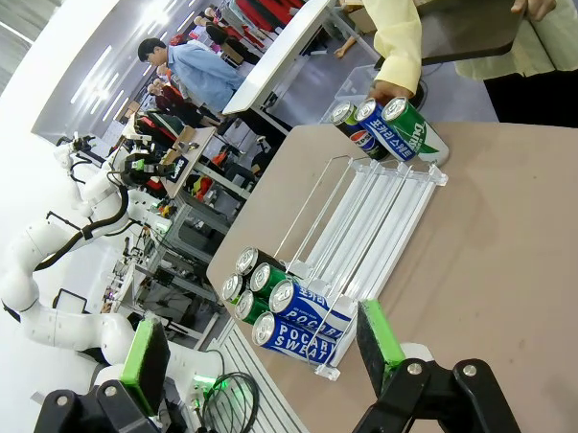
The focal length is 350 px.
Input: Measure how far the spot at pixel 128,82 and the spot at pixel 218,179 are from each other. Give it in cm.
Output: 414.6 cm.
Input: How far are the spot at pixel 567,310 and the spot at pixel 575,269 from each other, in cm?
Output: 5.1 cm.
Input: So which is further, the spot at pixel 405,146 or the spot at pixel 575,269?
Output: The spot at pixel 405,146.
